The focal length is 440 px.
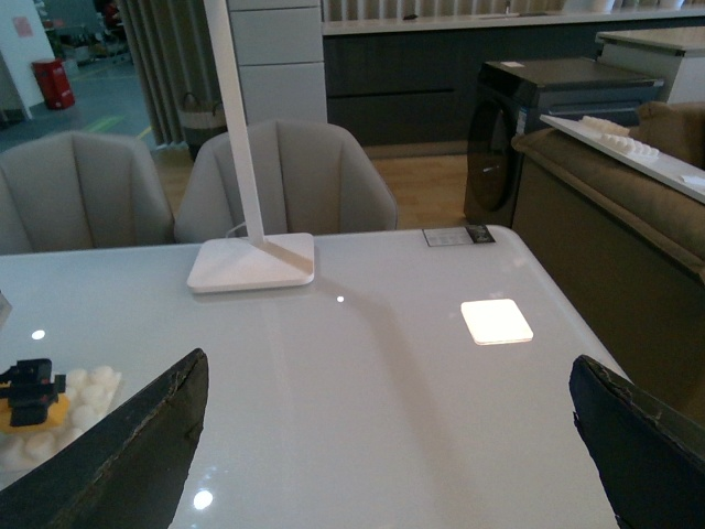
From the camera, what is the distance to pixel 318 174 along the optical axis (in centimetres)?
106.9

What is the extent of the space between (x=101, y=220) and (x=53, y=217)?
108 millimetres

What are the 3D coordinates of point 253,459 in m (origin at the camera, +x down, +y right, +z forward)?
(0.208, -0.108, 0.481)

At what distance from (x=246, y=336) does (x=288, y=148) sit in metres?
0.567

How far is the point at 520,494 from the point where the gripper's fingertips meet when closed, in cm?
42.5

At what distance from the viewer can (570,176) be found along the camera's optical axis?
147.5 cm

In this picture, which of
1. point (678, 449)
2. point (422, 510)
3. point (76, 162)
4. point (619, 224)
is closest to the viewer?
point (678, 449)

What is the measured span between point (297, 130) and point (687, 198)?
982 millimetres

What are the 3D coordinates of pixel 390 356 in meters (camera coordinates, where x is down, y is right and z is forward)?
(0.121, 0.053, 0.612)

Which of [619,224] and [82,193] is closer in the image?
[82,193]

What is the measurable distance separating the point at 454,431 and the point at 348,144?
74.3cm

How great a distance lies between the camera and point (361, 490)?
44.8cm

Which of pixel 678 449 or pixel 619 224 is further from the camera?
pixel 619 224

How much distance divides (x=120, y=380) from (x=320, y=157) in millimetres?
680

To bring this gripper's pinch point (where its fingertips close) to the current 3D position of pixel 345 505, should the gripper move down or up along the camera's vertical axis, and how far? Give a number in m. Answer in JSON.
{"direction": "down", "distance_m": 0.213}

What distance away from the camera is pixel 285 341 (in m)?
0.644

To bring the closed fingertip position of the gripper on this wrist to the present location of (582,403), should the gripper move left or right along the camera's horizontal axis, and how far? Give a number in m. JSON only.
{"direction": "right", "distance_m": 0.042}

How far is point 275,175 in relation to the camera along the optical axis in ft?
3.543

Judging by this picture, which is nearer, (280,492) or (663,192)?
(280,492)

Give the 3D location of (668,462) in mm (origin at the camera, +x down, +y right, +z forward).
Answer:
(32, 52, 72)

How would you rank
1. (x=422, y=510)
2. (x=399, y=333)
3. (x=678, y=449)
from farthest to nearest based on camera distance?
1. (x=399, y=333)
2. (x=422, y=510)
3. (x=678, y=449)

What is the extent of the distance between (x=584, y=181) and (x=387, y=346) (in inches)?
44.21

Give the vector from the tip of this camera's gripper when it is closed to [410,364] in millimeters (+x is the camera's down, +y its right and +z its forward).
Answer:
(106, 71, 498)

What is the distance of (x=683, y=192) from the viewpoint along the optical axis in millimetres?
1102

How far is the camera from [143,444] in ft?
0.239

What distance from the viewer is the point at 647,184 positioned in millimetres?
1190

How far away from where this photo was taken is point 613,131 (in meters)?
1.525
